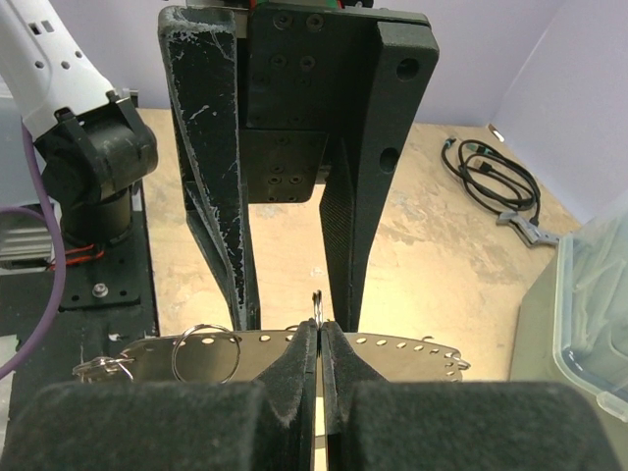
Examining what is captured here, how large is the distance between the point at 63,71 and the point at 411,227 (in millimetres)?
446

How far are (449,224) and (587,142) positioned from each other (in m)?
0.342

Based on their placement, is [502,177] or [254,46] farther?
[502,177]

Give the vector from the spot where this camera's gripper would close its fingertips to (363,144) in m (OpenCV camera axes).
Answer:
(0.015, -0.060, 0.003)

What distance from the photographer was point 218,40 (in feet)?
0.399

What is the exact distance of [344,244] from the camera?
0.550ft

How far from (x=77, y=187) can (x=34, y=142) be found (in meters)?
0.053

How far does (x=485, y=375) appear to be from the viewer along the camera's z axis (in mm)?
459

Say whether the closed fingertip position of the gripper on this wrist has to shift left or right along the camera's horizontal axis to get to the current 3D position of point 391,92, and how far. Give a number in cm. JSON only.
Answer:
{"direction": "right", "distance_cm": 2.3}

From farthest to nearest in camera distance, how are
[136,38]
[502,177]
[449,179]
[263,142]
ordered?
1. [502,177]
2. [449,179]
3. [136,38]
4. [263,142]

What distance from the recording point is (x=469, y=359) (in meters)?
0.468

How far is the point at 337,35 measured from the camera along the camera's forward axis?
13.9 cm

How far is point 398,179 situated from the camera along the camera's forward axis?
68.3 centimetres

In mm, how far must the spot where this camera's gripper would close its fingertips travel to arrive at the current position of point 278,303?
316

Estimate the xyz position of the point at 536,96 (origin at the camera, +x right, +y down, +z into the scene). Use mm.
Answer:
(447, -279, 841)

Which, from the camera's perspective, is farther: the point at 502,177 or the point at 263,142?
the point at 502,177

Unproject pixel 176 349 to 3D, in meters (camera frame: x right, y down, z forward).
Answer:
(-0.047, 0.039, 0.147)

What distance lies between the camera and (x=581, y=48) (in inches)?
29.62

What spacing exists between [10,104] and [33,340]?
0.411 metres

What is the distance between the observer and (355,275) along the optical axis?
0.166 meters

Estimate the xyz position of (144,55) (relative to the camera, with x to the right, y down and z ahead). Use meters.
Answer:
(-0.241, -0.256, 0.613)

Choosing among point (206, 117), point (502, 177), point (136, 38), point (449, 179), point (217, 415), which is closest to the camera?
point (217, 415)

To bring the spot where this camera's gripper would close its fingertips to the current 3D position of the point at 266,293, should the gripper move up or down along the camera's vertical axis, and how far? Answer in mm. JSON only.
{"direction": "down", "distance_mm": 35}

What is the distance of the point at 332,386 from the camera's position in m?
0.083

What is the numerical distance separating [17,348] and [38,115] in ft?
0.625

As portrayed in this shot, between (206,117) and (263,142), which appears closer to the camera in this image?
(206,117)

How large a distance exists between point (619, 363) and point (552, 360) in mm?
49
